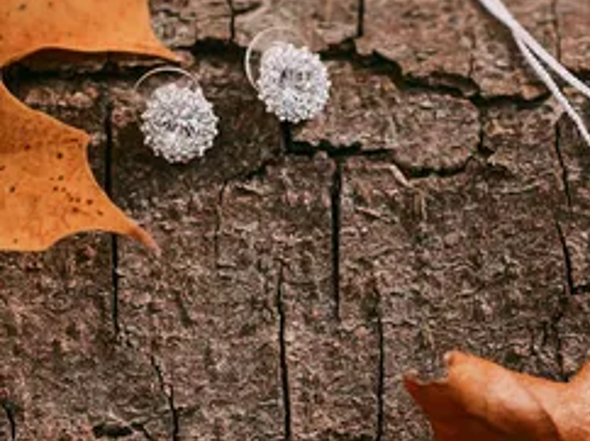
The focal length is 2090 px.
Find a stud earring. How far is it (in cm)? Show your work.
Pixel: (179, 118)
Opposite edges: (164, 67), (188, 162)
Span in pixels = sqrt((188 - 164)^2 + (162 - 67)^2) = 98 px
True span ≈ 1.4 cm
Depth = focal length * true span / span in pixels = 2090 * 1.4 / 98 = 29.9 cm
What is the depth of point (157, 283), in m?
0.284
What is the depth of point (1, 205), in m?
0.275
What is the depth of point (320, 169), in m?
0.289
